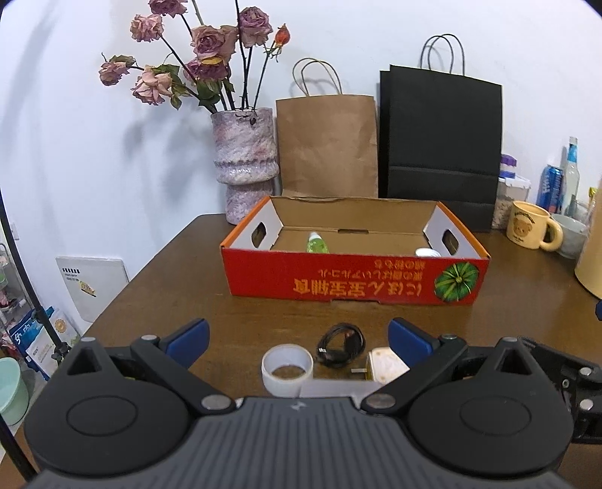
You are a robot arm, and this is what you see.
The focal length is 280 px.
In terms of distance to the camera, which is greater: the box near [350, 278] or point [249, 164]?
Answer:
Point [249, 164], by depth.
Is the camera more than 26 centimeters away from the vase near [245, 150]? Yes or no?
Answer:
Yes.
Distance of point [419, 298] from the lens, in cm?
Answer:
Approximately 32.5 centimeters.
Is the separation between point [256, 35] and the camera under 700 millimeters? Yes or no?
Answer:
Yes.
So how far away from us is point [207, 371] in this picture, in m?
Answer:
Its depth is about 0.253 meters.
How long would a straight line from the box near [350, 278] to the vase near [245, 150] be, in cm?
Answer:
My estimate is 33.0 centimeters.
